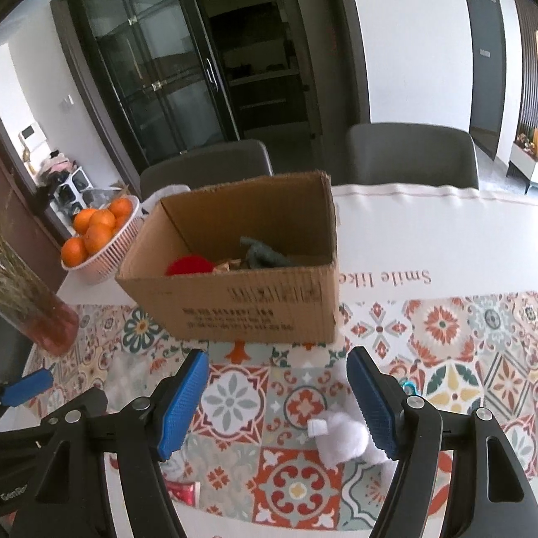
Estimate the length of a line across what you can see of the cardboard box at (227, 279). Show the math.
Actual size ~ 20.3 cm
Edges: (224, 184), (229, 342)
Apparent size = sqrt((229 - 224)**2 + (342 - 184)**2) = 158 px
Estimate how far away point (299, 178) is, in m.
0.28
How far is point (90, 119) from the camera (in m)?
1.02
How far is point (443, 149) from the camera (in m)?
0.46
